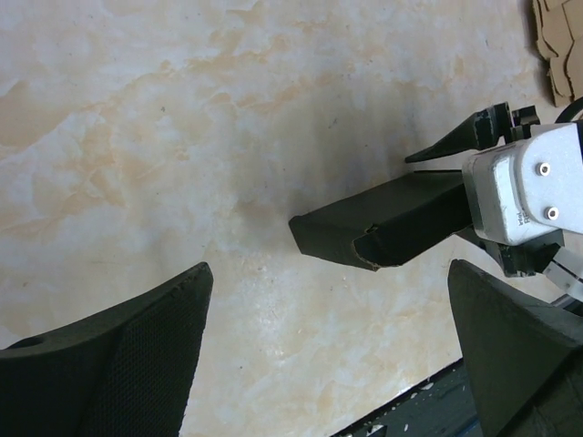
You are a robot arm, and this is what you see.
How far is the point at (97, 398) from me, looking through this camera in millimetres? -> 78
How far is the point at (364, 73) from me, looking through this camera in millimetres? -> 309
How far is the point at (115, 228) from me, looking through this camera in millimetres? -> 225
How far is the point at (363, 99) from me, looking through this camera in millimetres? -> 309
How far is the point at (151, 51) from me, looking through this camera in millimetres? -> 235
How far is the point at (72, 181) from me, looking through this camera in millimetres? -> 216
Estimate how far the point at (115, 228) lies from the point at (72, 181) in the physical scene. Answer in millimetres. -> 32
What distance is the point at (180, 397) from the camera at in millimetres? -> 120
